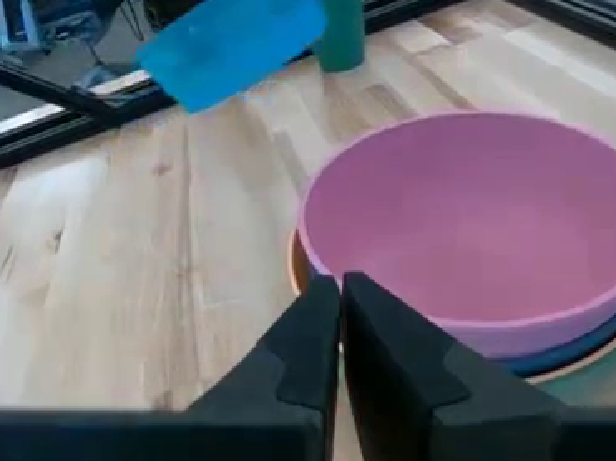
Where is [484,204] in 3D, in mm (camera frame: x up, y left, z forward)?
(14, -96, 299)

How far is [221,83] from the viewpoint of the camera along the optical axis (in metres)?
0.280

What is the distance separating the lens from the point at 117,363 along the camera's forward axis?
13.90 inches

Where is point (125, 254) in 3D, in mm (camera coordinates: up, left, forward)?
(-20, 152, 447)

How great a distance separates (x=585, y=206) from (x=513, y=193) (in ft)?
0.132

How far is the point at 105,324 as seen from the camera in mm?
386

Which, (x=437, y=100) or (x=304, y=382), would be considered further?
(x=437, y=100)

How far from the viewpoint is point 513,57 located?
52.3 centimetres

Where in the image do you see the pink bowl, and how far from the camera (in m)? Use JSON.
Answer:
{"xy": [485, 234], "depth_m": 0.297}

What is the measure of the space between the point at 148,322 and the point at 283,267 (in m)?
0.101

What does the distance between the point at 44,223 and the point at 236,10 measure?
1.167 feet

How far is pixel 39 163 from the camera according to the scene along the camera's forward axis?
25.04 inches

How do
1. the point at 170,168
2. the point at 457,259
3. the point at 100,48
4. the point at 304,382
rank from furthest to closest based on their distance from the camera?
the point at 100,48 > the point at 170,168 > the point at 457,259 > the point at 304,382

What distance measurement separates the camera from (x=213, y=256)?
41.4cm

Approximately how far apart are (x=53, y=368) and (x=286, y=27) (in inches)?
10.70

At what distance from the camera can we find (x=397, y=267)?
0.972 feet

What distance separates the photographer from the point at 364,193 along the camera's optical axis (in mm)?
295

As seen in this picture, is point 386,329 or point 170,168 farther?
point 170,168
